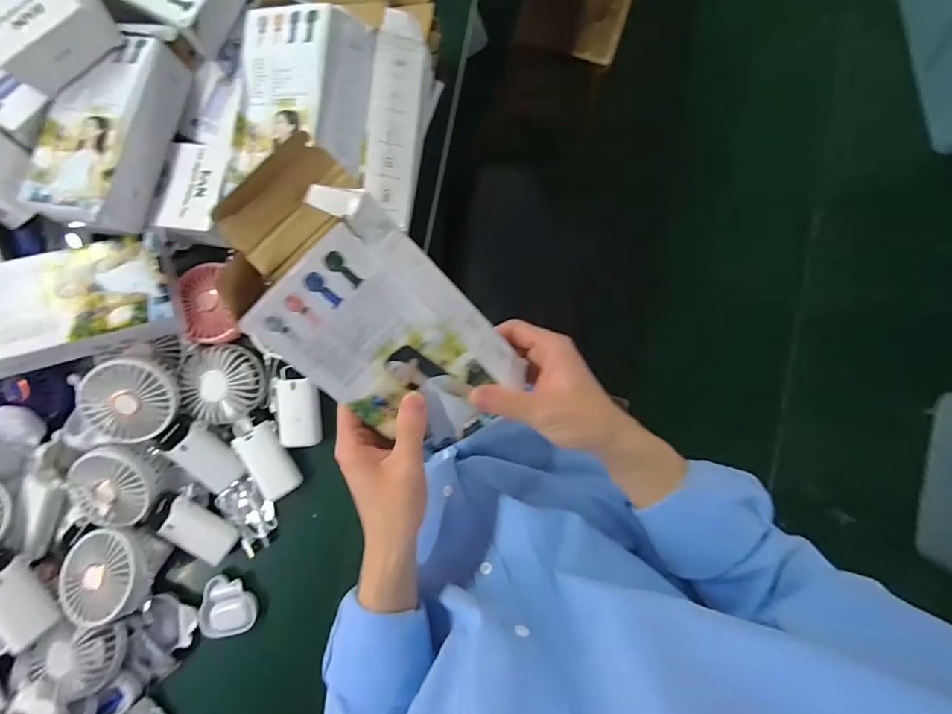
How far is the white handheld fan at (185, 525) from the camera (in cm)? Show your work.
Edge pixels: (66, 474), (238, 534)
Physical size ≈ 20.3 cm
Size in the image = √((238 − 66)² + (534 − 474)²) = 182 px
Focal length ≈ 480 px
Depth = focal length × physical size / size in the image = 480 × 20.3 / 182 = 53.5 cm
